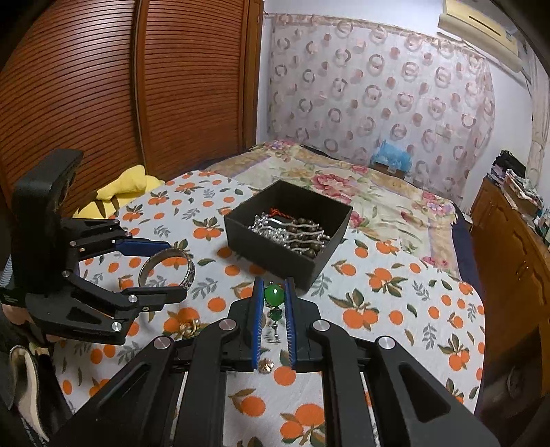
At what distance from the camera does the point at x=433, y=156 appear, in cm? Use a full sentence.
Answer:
The point at x=433, y=156 sits 144.6 centimeters from the camera.
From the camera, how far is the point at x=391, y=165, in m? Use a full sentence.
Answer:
The point at x=391, y=165 is at a depth of 1.634 meters.
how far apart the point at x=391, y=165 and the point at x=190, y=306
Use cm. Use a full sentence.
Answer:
The straight-line distance between the point at x=391, y=165 and the point at x=190, y=306 is 194.8 centimeters.
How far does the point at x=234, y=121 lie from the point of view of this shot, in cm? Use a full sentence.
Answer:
Measured from the camera, the point at x=234, y=121 is 122.9 centimeters away.
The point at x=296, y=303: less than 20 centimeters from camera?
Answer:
yes
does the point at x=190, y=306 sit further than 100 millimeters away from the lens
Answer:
yes
